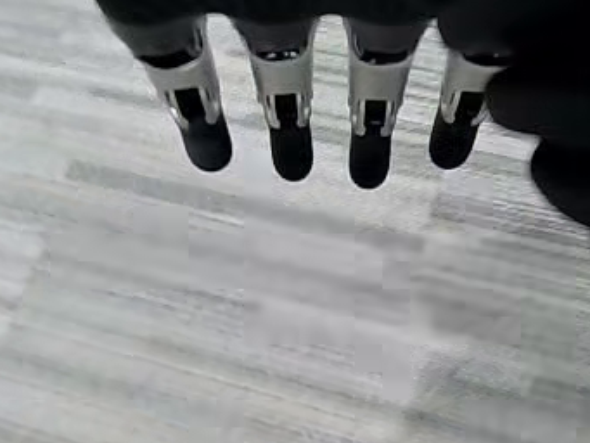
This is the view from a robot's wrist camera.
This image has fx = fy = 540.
I'd like to know the distance between the spot at pixel <474, 395> and the spot at pixel <203, 255>. (Unit: inches)
About 13.2 inches apart.
Compute the norm of the vector from the spot at pixel <192, 14> to the spot at pixel <11, 348>. (Unit: inches)
25.4 inches or so.
Distance from the spot at pixel <236, 336> to the spot at pixel <80, 0>? (Unit: inches)
About 20.4 inches, straight-line.
What distance separates the spot at pixel <236, 336> from the camera? (Unit: inches)
Approximately 23.0 inches.
Can you tell me which is farther away, the spot at pixel <474, 395> or the spot at pixel <44, 397>?
The farther one is the spot at pixel <44, 397>.
